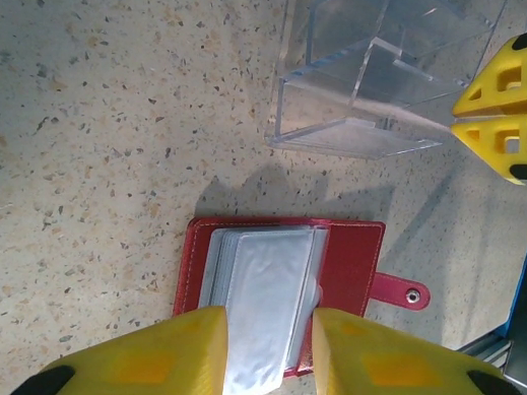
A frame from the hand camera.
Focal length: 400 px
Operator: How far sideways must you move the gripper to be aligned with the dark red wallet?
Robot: right by 2.1 inches
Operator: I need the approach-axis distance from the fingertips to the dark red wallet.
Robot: 5.5 inches
